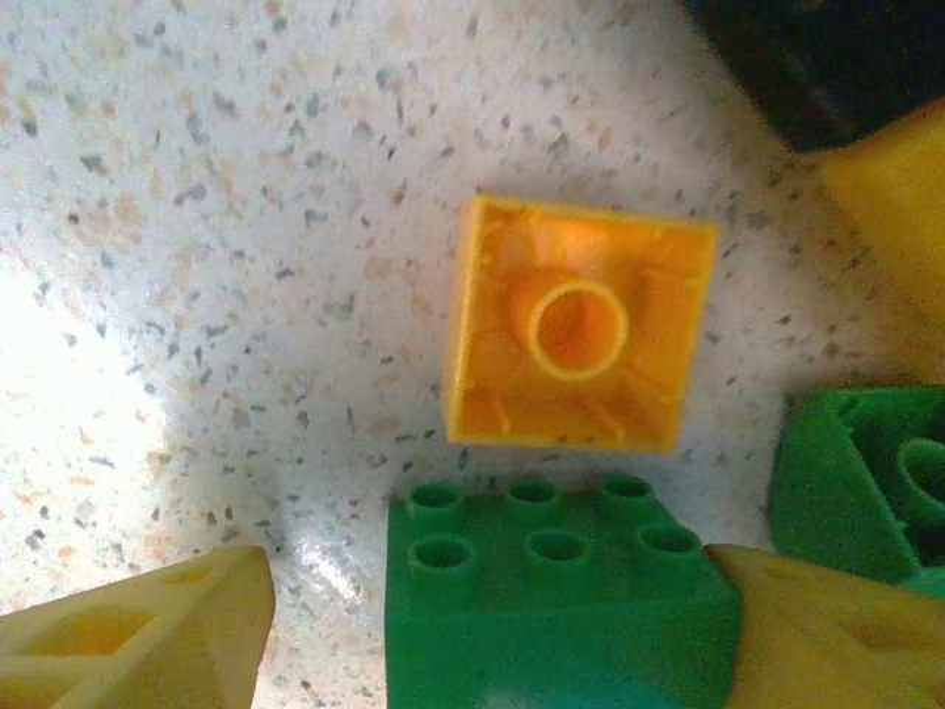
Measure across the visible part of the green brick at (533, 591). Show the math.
Actual span ≈ 4.8 cm
Opposite edges: (387, 591), (737, 591)
Apparent span = 737 − 387 = 350 px
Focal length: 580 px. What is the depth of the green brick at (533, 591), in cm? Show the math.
Distance from the camera = focal length × actual span ÷ apparent span = 580 × 4.8 ÷ 350 = 8.0 cm
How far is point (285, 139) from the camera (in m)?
0.09
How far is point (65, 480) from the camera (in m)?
0.09
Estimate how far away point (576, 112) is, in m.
0.09
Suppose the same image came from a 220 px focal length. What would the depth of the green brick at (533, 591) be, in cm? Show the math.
Distance from the camera = focal length × actual span ÷ apparent span = 220 × 4.8 ÷ 350 = 3.0 cm
